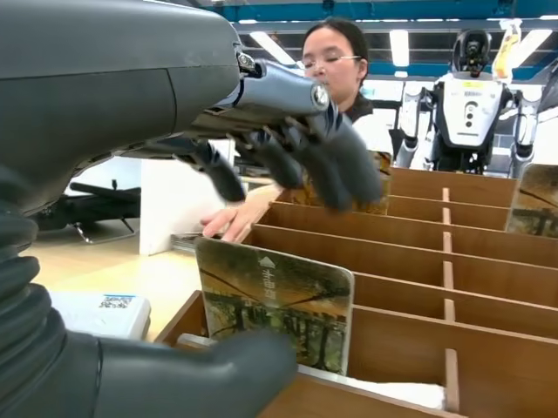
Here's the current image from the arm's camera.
the spot at column 514, row 291 camera range (inches)	6
viewer distance to the spot at column 100, row 175 (inches)	25
farther item, the spot at column 503, row 199 vs the spot at column 467, row 308	spot at column 503, row 199
more distant: the spot at column 509, row 383 or the spot at column 524, row 243	spot at column 524, row 243
depth of the spot at column 489, row 185 (inches)	9
true distance the spot at column 524, row 243 to the spot at column 514, row 291 (inches)	1
